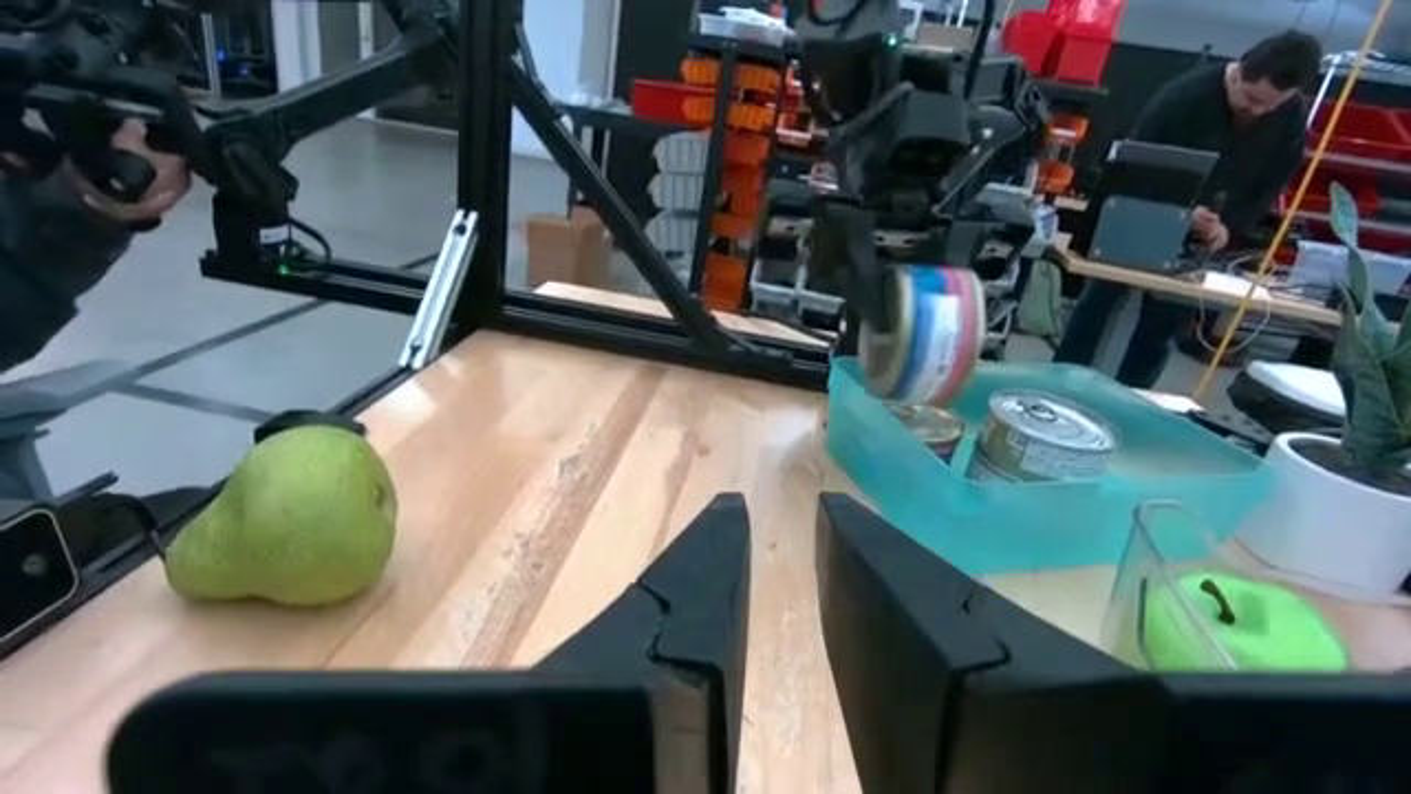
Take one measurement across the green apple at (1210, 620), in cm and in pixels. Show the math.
Physical size ≈ 6.7 cm
Edge pixels: (1143, 619), (1325, 624)
Size in the image = √((1325 − 1143)² + (624 − 619)²) = 182 px
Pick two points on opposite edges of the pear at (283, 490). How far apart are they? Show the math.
Physical size ≈ 7.3 cm
Edge pixels: (276, 599), (288, 430)
Size in the image = √((288 − 276)² + (599 − 430)²) = 169 px
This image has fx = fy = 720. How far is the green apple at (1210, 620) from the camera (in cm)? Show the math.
Distance = focal length × physical size ÷ size in the image = 720 × 6.7 ÷ 182 = 26.5 cm
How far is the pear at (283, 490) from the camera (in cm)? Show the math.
Distance = focal length × physical size ÷ size in the image = 720 × 7.3 ÷ 169 = 31.1 cm
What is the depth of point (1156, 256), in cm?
199.7
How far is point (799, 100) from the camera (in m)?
2.22
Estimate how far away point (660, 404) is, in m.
0.58
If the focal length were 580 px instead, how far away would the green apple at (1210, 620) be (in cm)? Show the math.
Distance = focal length × physical size ÷ size in the image = 580 × 6.7 ÷ 182 = 21.4 cm
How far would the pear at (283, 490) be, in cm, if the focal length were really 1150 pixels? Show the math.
Distance = focal length × physical size ÷ size in the image = 1150 × 7.3 ÷ 169 = 49.7 cm
